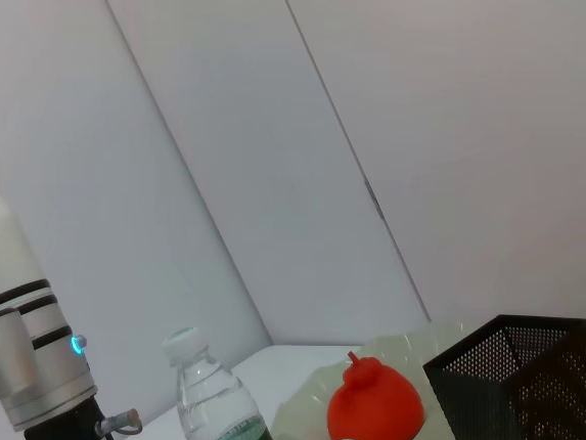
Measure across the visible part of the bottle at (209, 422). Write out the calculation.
Actual span: about 5.9 cm
Endpoints: (185, 435), (255, 401)
Apparent span = sqrt((255 - 185)^2 + (435 - 401)^2) = 78 px
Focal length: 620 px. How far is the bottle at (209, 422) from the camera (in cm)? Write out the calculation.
Distance from the camera = focal length * actual span / apparent span = 620 * 5.9 / 78 = 46.9 cm
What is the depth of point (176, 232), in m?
1.000
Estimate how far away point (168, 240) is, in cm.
99.1
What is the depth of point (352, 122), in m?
0.656
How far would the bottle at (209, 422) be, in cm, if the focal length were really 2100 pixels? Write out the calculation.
Distance from the camera = focal length * actual span / apparent span = 2100 * 5.9 / 78 = 158.8 cm
